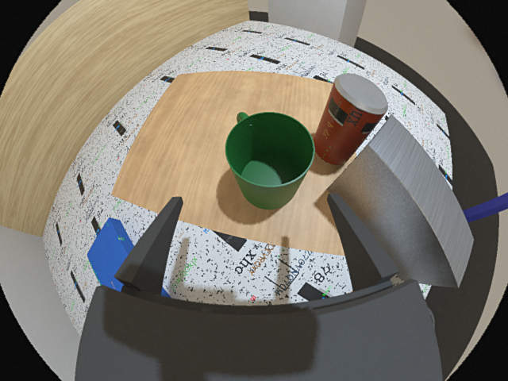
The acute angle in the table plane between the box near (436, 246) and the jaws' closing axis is 51°.
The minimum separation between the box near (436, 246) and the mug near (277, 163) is 0.04 m.
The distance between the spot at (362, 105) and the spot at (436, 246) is 0.16 m.
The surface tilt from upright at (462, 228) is 90°.
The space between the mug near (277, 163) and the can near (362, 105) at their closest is 0.04 m.
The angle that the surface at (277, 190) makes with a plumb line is 0°.
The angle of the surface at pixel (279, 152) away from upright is 1°.
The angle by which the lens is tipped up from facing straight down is 19°.
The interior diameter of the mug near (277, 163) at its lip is 0.08 m.
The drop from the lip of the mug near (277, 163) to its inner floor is 0.09 m.
